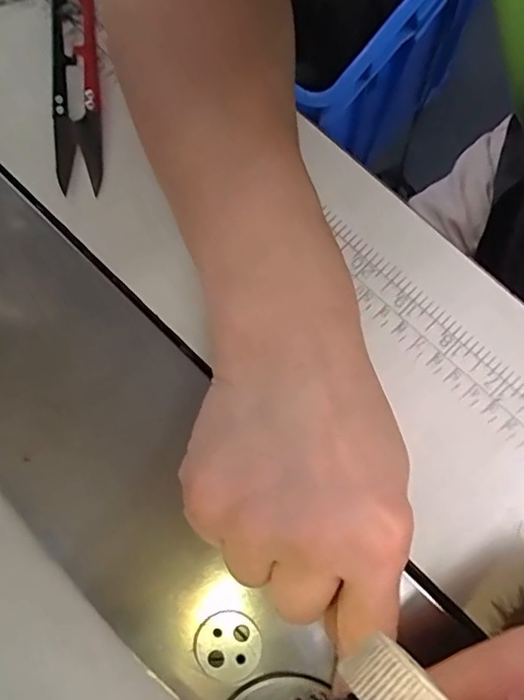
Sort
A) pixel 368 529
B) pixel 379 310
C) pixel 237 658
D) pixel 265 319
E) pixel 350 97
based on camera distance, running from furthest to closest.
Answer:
pixel 350 97 > pixel 379 310 > pixel 237 658 > pixel 265 319 > pixel 368 529

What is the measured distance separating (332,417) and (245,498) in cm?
3.9

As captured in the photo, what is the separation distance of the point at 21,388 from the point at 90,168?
0.107 meters

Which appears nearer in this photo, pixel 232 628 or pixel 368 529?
pixel 368 529

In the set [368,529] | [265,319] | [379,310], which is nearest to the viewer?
[368,529]

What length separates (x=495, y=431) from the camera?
9.69 inches

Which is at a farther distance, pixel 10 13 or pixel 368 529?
pixel 10 13

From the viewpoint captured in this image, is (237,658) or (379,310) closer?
(237,658)

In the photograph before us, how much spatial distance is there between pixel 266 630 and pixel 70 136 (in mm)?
237

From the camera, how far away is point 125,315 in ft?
0.913

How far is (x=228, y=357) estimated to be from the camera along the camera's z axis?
0.212 m

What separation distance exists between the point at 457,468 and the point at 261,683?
119mm

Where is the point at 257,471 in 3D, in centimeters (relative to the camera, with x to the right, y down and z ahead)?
(-0.1, 4.0, 18.7)

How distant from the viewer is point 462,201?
1.422 feet

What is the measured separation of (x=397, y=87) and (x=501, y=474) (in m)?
0.767

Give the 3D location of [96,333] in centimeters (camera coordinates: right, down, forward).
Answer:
(-7.9, -0.8, 28.0)

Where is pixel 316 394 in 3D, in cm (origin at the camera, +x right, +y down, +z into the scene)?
(1.8, 1.5, 19.6)

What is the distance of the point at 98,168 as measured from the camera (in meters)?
0.281

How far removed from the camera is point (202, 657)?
9.01 inches

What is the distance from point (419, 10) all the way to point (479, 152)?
1.192 ft

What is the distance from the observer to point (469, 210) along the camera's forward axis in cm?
42.8

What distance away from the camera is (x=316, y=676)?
22.4cm

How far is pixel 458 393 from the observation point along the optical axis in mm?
250
